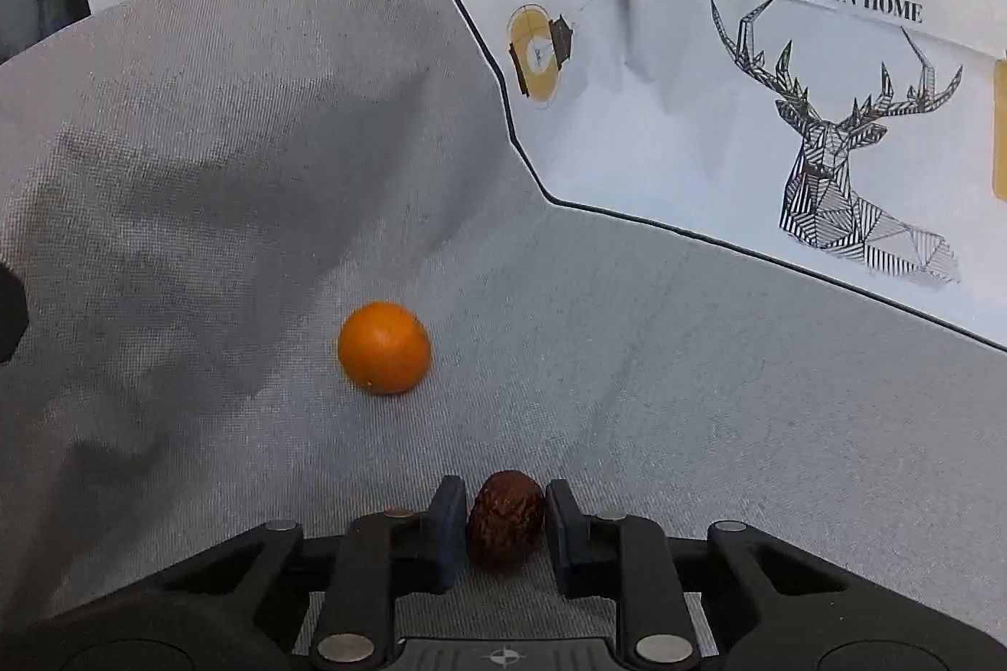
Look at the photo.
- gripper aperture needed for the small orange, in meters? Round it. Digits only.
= 0.04
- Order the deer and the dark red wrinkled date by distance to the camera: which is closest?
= dark red wrinkled date
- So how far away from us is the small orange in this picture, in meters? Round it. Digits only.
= 0.20
